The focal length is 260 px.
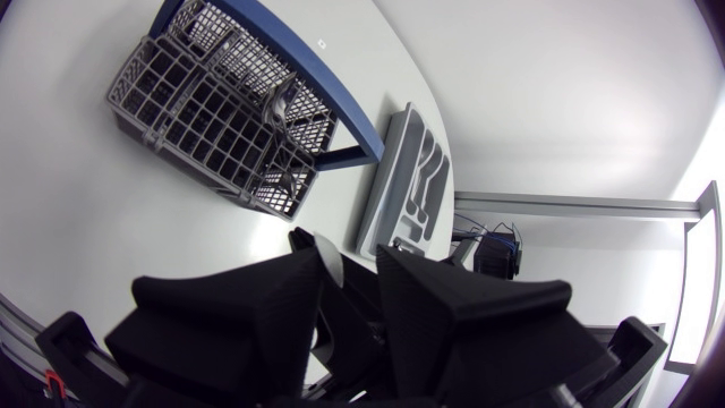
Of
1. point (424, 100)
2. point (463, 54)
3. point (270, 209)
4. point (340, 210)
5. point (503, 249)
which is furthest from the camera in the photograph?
point (503, 249)

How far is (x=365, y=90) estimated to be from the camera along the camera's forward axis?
525 mm

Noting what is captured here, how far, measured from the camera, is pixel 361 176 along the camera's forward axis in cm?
52.1

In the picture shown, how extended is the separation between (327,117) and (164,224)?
24.0 cm

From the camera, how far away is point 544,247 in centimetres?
164.5

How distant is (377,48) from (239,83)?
18.03 inches

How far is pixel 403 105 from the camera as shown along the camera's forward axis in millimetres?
643

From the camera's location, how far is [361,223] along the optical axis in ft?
1.686

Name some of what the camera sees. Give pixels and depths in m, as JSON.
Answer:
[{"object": "blue strip", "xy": [330, 95], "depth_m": 0.159}, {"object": "grey organizer", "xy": [410, 183], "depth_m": 0.569}]

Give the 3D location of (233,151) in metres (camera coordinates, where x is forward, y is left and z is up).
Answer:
(0.214, 0.107, 0.030)

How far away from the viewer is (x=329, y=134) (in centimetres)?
29.3

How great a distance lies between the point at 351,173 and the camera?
49.7cm

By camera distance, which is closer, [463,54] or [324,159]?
[324,159]

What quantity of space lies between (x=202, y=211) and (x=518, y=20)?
0.764 m

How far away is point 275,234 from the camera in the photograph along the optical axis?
0.374 meters

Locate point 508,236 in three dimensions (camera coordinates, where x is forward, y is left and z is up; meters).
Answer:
(1.252, -0.891, -0.295)

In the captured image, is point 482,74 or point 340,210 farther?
point 482,74

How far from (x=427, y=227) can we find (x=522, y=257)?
65.58 inches
